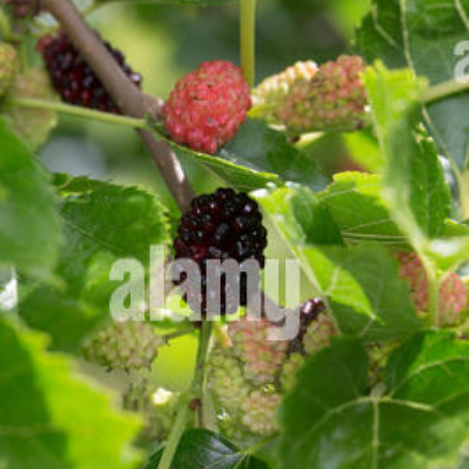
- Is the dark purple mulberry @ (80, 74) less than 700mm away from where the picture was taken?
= Yep
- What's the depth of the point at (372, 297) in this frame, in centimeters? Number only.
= 27
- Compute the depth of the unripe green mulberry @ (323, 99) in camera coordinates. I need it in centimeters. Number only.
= 33
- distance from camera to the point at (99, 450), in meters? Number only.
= 0.24
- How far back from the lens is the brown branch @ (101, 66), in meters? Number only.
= 0.34
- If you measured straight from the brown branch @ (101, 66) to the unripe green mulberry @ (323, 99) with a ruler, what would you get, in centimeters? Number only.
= 5
